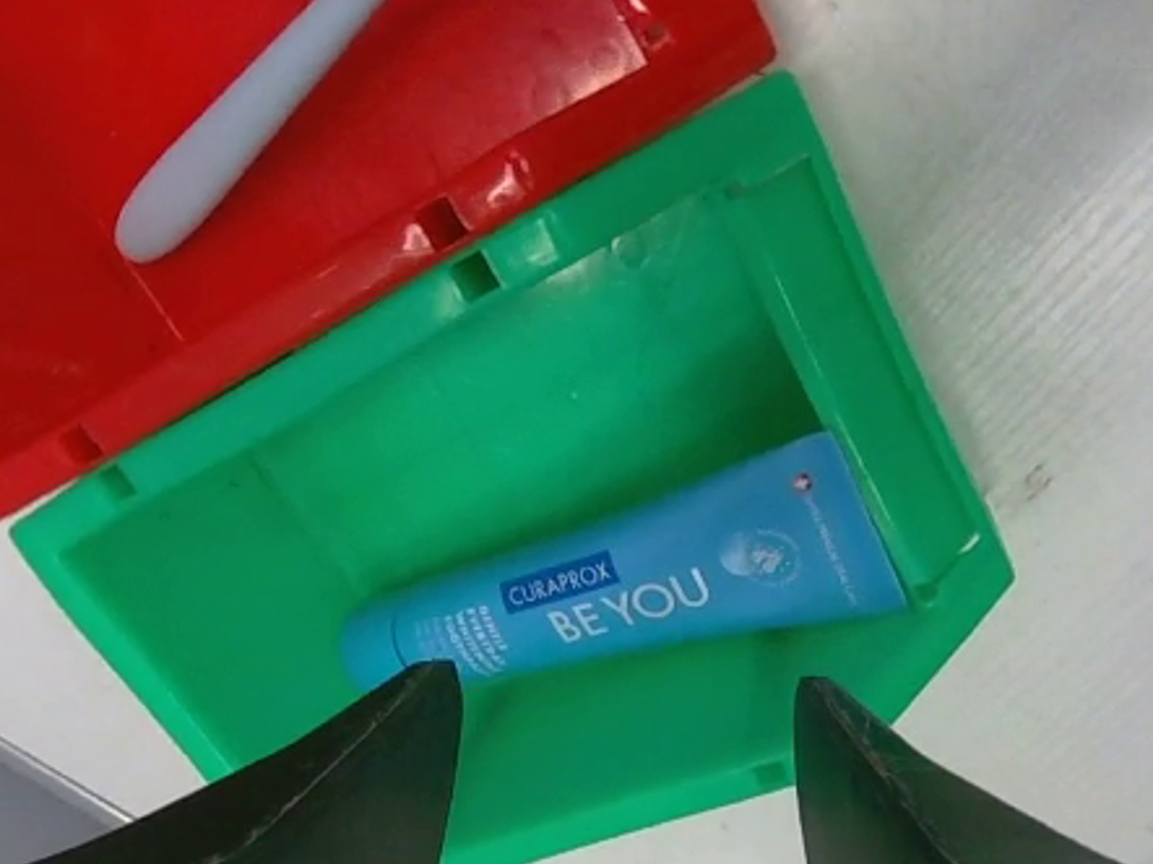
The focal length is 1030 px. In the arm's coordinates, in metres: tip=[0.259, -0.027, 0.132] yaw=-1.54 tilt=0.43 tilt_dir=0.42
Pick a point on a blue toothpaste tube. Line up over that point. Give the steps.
Blue toothpaste tube: pixel (761, 547)
Going straight down, the gripper lands at: (704, 480)
Error right in the picture ≈ 0.014 m
Error up in the picture ≈ -0.012 m
Picture right, in the arm's axes = (cos(yaw), sin(yaw)) = (cos(-1.54), sin(-1.54)) = (0.031, -1.000)
Picture up, in the arm's axes = (-sin(yaw), cos(yaw)) = (1.000, 0.031)
Move = error right × picture right + error up × picture up = 0.014 × (0.031, -1.000) + (-0.012) × (1.000, 0.031) = (-0.012, -0.014) m
Goal = tip + move = (0.259, -0.027) + (-0.012, -0.014) = (0.247, -0.041) m
Distance to move = √((-0.012)² + (-0.014)²) = 0.018 m
Already lined up (within 0.02 m)? 0.018 < 0.02, so yes
